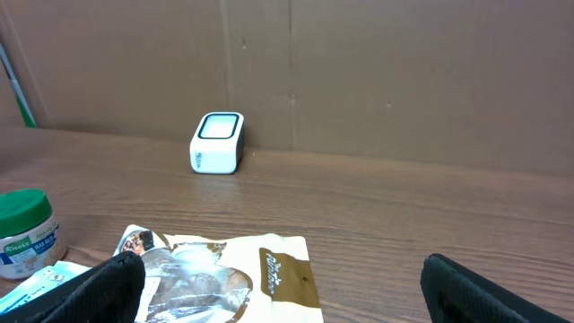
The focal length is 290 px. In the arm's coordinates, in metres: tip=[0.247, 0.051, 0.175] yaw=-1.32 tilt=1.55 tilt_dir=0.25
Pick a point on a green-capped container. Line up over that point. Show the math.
Green-capped container: at (32, 241)
Where the gripper would land: below the picture
Error right in the picture: about -0.285 m
Error up in the picture: about 0.178 m
Picture right, in the arm's axes = (cos(yaw), sin(yaw)) = (cos(-1.32), sin(-1.32)) = (0.248, -0.969)
Picture up, in the arm's axes = (-sin(yaw), cos(yaw)) = (0.969, 0.248)
Move = error right * picture right + error up * picture up = -0.285 * (0.248, -0.969) + 0.178 * (0.969, 0.248) = (0.102, 0.320) m
Target = tip + move = (0.247, 0.051) + (0.102, 0.320) = (0.349, 0.371) m
Distance to move = sqrt(0.102^2 + 0.320^2) = 0.336 m
Lined up already (within 0.02 m)? 0.336 >= 0.02, so no
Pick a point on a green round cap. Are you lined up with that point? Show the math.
Green round cap: at (24, 205)
Where the gripper would land: below the picture
Error right in the picture: about -0.293 m
Error up in the picture: about 0.195 m
Picture right, in the arm's axes = (cos(yaw), sin(yaw)) = (cos(-1.32), sin(-1.32)) = (0.248, -0.969)
Picture up, in the arm's axes = (-sin(yaw), cos(yaw)) = (0.969, 0.248)
Move = error right * picture right + error up * picture up = -0.293 * (0.248, -0.969) + 0.195 * (0.969, 0.248) = (0.116, 0.332) m
Target = tip + move = (0.247, 0.051) + (0.116, 0.332) = (0.363, 0.383) m
Distance to move = sqrt(0.116^2 + 0.332^2) = 0.352 m
Lined up (within 0.02 m)? 0.352 >= 0.02, so no
